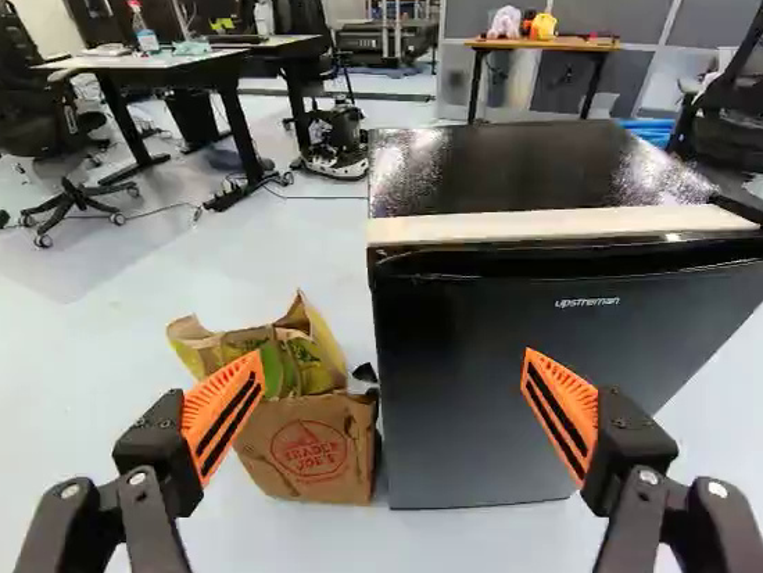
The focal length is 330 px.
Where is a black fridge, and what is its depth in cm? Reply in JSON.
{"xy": [562, 239], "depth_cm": 32.9}
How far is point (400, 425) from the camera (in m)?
0.52
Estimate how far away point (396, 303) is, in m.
0.34
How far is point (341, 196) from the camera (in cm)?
208.4
